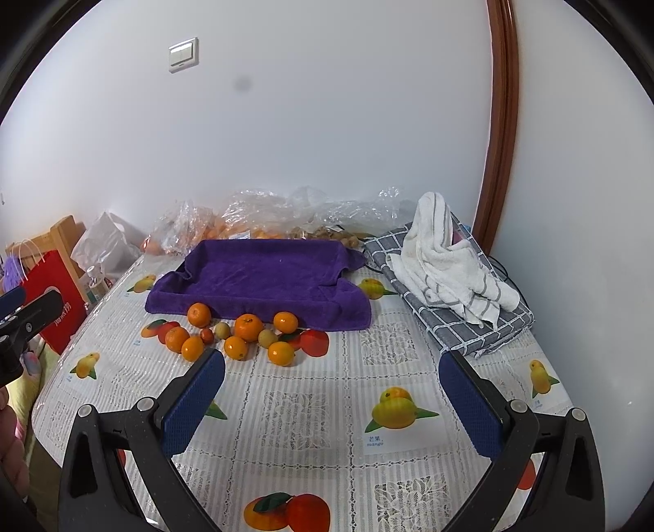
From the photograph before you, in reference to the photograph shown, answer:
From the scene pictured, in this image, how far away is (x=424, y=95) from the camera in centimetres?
45.4

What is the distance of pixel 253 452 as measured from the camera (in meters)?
0.21

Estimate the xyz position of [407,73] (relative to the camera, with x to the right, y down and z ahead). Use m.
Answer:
(0.178, -0.478, 0.424)

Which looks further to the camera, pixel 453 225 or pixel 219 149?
pixel 219 149

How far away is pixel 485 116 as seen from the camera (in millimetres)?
466

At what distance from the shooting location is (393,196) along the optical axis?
1.700ft

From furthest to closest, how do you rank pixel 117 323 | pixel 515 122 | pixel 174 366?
pixel 515 122
pixel 117 323
pixel 174 366

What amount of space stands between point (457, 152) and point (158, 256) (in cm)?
82.2

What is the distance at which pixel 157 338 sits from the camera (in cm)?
33.6

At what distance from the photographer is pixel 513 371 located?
0.939 feet

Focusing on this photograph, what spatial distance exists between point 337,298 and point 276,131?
16.91 inches

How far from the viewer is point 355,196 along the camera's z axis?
0.61m

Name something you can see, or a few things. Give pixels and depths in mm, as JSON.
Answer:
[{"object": "folded grey checked cloth", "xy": [462, 327], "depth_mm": 338}, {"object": "striped white towel", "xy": [446, 262], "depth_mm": 377}]

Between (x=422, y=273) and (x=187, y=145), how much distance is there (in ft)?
2.11

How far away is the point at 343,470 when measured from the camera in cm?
20.0

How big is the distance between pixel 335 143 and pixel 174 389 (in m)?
0.59

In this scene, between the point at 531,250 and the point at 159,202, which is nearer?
the point at 531,250

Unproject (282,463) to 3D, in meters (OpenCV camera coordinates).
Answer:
(-0.050, 0.190, 0.206)
